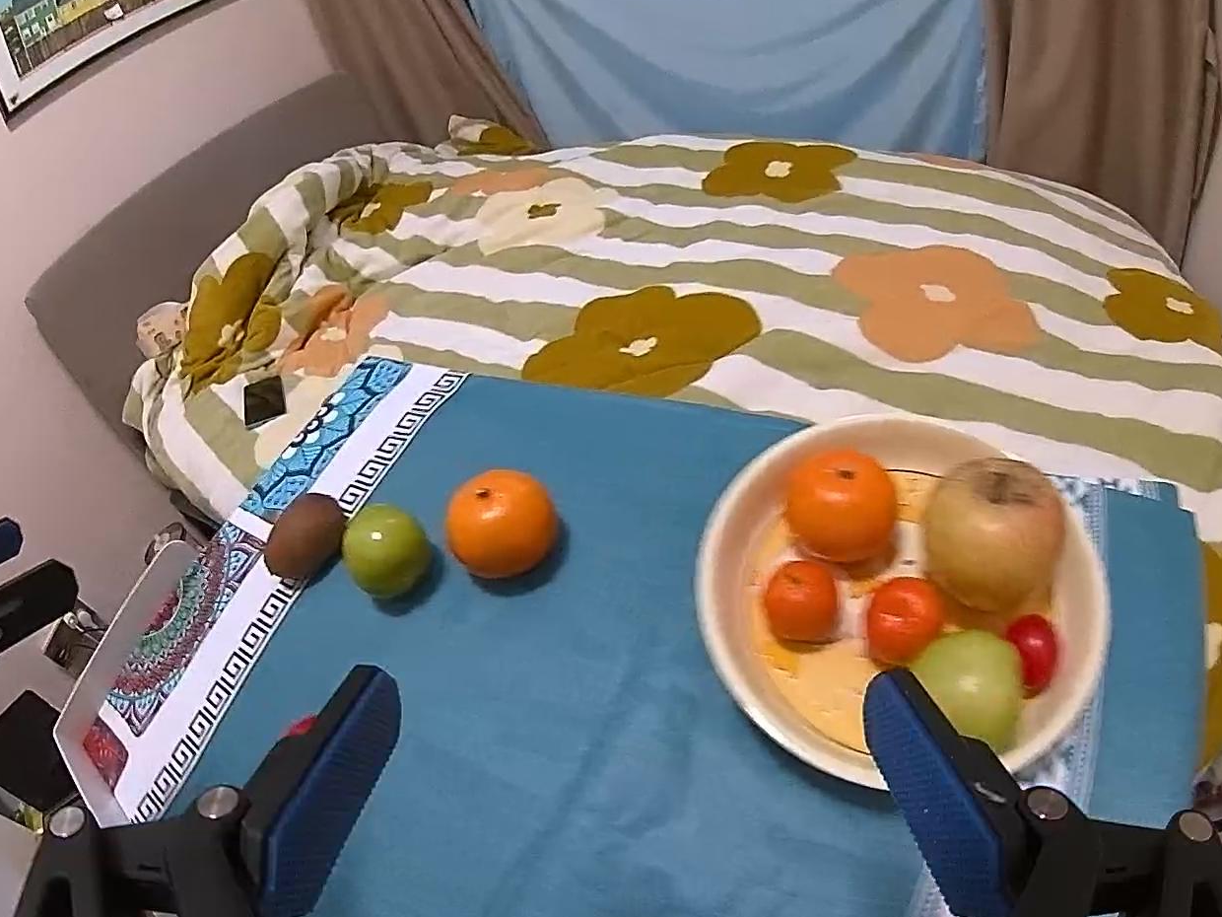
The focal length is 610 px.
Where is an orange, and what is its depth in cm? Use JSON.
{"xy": [842, 505], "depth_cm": 26.4}
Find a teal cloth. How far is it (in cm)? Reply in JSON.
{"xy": [589, 896], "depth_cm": 22.0}
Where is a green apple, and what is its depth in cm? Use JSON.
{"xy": [387, 549], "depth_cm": 30.9}
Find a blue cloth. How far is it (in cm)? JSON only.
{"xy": [836, 24], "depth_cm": 98.9}
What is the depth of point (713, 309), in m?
0.743
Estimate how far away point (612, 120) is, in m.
1.400
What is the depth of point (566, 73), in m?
1.320
